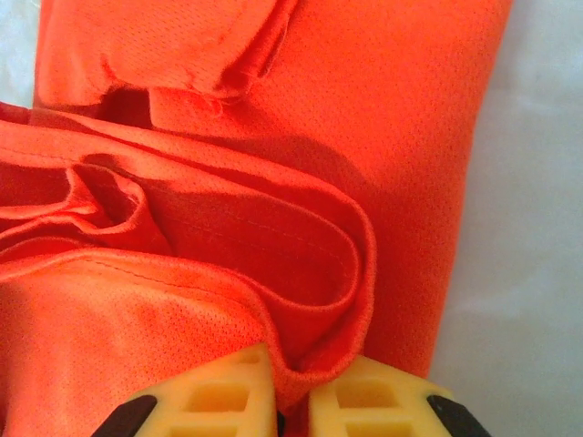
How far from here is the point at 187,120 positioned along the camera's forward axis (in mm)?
102

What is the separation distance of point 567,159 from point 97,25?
0.411 ft

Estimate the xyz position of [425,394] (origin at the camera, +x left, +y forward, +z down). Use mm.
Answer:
(-24, 63, 31)

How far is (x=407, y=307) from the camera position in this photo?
0.086m

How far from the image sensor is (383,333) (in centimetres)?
8.7

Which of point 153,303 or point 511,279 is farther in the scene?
point 153,303

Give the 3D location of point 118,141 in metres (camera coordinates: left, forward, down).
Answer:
(0.052, 0.107, -0.024)

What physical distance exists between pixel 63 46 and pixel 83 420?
0.116m

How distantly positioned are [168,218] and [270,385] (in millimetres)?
59

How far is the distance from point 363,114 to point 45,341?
0.423 feet

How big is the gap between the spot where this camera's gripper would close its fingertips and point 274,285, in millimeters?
19

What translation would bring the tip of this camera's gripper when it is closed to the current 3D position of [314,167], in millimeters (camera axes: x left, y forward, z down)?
(-5, 2, -50)

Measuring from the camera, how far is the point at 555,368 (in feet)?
0.256

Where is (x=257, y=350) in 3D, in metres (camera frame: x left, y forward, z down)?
(0.008, 0.082, 0.029)

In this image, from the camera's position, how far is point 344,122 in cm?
9.4

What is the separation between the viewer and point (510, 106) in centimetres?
8.2

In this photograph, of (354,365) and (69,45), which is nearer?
(354,365)

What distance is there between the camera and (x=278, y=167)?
0.094 m

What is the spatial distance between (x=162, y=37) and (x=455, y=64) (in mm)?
75

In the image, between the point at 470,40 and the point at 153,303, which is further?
the point at 153,303

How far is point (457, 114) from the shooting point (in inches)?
3.35

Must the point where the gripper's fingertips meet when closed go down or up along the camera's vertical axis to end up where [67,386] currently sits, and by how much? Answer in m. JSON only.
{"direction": "down", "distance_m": 0.019}

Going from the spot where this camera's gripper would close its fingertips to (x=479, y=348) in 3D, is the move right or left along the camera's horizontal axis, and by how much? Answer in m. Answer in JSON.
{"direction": "right", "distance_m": 0.044}

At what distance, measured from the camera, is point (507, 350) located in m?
0.082
